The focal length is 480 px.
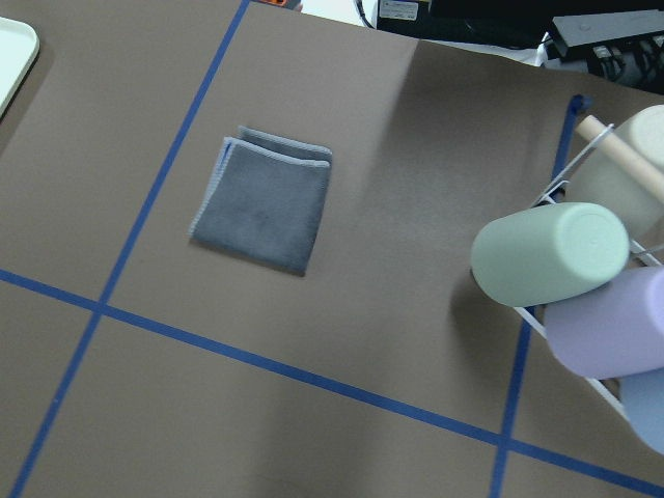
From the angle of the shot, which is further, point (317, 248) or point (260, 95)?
point (260, 95)

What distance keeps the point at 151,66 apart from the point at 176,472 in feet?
1.44

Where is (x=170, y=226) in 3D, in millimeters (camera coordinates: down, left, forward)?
(-22, 169, 499)

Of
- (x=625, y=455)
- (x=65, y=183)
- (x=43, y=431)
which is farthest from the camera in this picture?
(x=65, y=183)

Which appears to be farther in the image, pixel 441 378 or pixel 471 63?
pixel 471 63

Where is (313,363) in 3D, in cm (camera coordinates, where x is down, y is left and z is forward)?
(10.9, 1.8, 45.0)

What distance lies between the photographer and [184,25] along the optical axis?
57.8cm

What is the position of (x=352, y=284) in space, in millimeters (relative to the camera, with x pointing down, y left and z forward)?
(37, -19, 471)

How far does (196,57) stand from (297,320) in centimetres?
33.4

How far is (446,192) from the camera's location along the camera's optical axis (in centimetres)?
49.6

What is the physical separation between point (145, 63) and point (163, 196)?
176 mm

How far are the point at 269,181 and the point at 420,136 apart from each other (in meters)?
0.17

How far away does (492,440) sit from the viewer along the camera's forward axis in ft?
1.39

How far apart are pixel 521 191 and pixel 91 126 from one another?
0.47m

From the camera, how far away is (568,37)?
54.9 centimetres

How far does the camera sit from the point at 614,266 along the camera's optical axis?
0.32 metres

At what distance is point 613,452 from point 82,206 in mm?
565

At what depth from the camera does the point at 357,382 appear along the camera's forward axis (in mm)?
443

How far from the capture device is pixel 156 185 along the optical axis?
51.5cm

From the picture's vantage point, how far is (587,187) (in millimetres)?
404

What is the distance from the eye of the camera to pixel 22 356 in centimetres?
46.5

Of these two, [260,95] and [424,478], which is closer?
[424,478]

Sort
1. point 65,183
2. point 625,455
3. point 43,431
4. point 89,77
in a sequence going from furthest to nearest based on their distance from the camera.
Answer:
1. point 89,77
2. point 65,183
3. point 43,431
4. point 625,455
